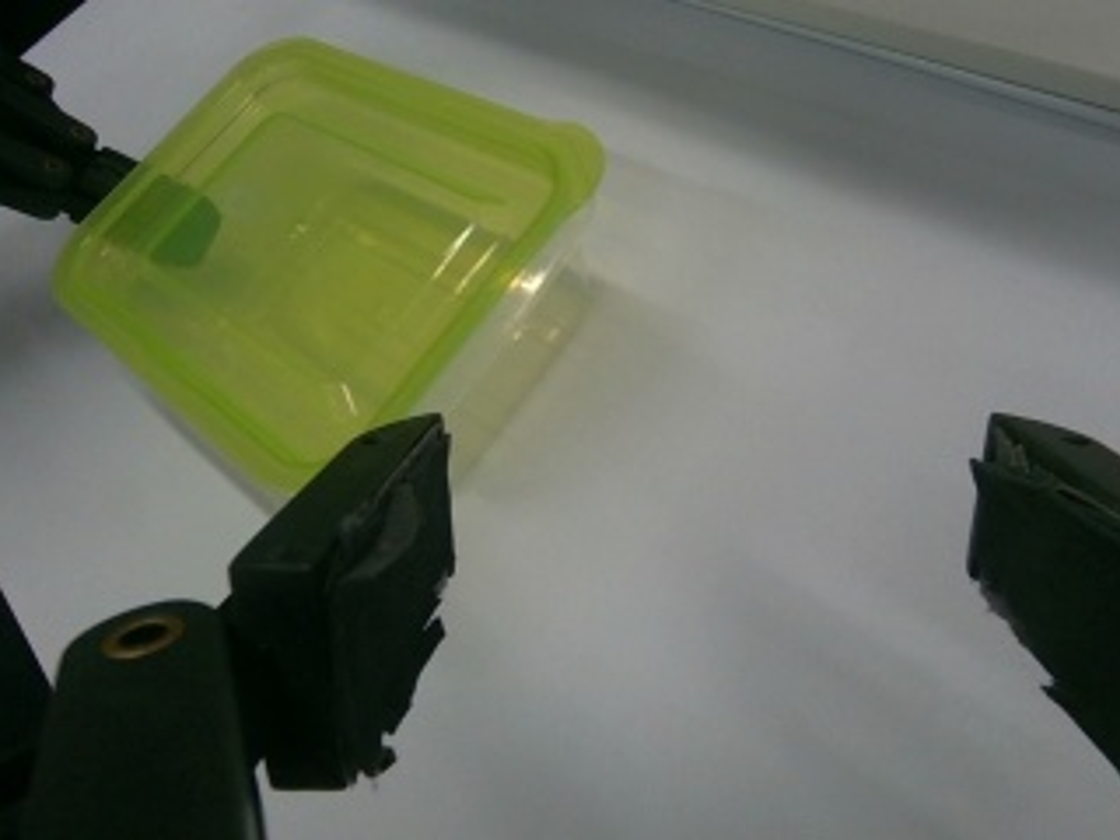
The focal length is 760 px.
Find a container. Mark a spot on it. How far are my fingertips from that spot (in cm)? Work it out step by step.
Where the fingertips would meet: at (706, 463), depth ≈ 11.2 cm
Container: at (407, 271), depth ≈ 23.8 cm
Ahead = object depth − fingertip depth = 23.8 − 11.2 = 12.6 cm
Right of the fingertips ≈ -8.3 cm
Down from the fingertips ≈ -5.3 cm
Total distance = √(ahead² + right² + down²) = √(12.6² + (-8.3)² + (-5.3)²) = 16.0 cm
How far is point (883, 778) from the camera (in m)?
0.15
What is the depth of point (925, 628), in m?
0.16
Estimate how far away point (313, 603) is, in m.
0.07
